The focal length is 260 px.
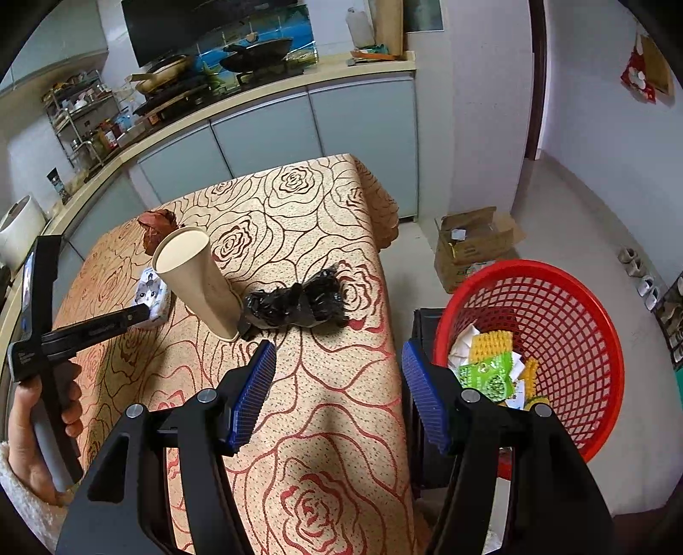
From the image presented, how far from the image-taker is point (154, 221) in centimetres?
23.2

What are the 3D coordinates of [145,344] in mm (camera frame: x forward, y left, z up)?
(227, 215, -71)

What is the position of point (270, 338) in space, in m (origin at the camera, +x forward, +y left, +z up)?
(0.210, 0.057, -0.048)

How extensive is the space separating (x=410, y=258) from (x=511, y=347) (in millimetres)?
945

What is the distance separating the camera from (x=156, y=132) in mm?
695

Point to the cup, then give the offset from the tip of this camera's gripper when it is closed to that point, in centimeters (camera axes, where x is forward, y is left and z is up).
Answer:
(200,281), offset (4.4, 10.3, 3.6)

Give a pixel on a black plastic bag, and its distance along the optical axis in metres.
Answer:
[298,305], 0.181 metres

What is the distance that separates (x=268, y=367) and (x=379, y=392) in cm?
9.4

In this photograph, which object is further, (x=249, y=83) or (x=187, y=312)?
(x=249, y=83)

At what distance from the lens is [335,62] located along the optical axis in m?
0.85

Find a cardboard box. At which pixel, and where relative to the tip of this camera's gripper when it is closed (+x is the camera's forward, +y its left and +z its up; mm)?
(474,243), offset (686, -465, 164)

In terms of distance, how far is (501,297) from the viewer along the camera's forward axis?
240 millimetres

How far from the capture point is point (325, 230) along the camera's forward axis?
282 millimetres

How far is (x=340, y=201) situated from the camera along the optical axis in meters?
0.31

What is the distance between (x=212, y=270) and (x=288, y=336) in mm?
81

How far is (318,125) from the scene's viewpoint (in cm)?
81.7

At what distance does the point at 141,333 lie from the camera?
0.24 metres

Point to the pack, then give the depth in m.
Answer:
(152, 294), 0.232 m

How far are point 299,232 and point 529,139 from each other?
7.217 feet

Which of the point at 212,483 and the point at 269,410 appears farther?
the point at 269,410

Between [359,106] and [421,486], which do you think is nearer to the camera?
[421,486]

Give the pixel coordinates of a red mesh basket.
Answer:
(525, 265)
